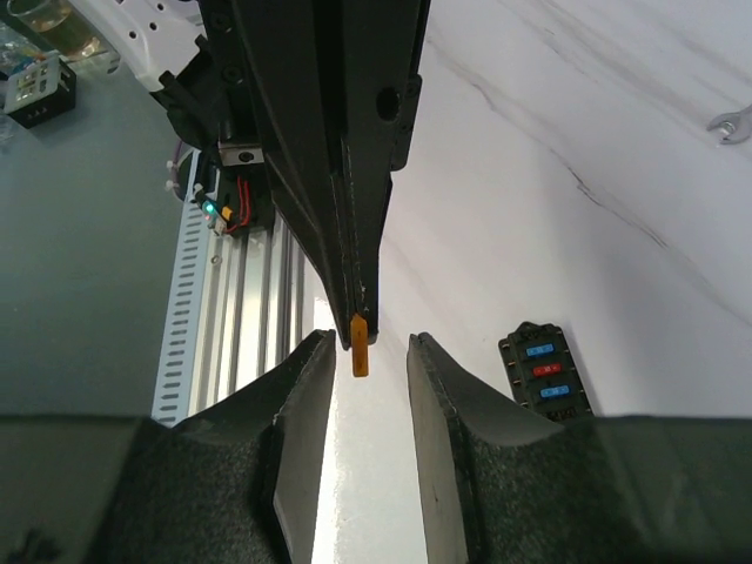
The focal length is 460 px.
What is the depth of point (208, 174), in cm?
56.0
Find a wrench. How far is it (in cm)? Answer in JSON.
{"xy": [734, 123], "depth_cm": 41.7}
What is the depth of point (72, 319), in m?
0.527
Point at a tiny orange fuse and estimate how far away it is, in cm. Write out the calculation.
Pixel: (358, 326)
Endpoints: (358, 314), (360, 376)
Size in the image = √((360 − 358)² + (376 − 314)²) = 62 px
True size ≈ 2.1 cm
Depth = focal length × true size / size in the image = 460 × 2.1 / 62 = 15.6 cm
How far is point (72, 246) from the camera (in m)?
0.579
